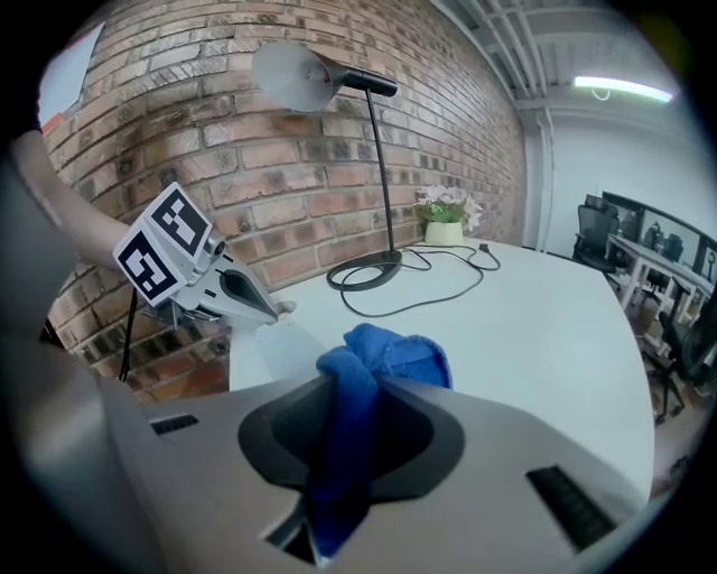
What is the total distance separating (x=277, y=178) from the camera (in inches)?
11.41

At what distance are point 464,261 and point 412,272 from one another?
0.505ft

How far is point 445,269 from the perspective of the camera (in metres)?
0.353

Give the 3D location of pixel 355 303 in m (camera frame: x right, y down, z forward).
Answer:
(-0.001, 0.029, 0.278)

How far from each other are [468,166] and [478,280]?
78.4 cm

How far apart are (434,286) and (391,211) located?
29.5 centimetres

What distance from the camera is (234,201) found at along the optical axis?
260 mm

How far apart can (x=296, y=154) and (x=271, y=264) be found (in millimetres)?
242

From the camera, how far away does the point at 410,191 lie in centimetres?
49.4

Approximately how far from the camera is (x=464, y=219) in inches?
18.38

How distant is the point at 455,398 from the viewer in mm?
63

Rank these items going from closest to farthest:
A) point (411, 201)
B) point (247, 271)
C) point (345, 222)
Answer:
1. point (247, 271)
2. point (345, 222)
3. point (411, 201)

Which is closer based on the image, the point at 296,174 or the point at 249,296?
the point at 249,296

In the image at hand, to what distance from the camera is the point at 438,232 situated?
504mm

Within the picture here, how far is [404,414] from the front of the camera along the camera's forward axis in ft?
0.219

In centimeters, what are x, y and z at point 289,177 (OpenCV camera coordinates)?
(-13.9, -22.5, 30.2)

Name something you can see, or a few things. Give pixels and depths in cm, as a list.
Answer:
- blue cloth (387, 353): 10.7 cm

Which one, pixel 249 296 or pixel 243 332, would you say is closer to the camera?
pixel 249 296
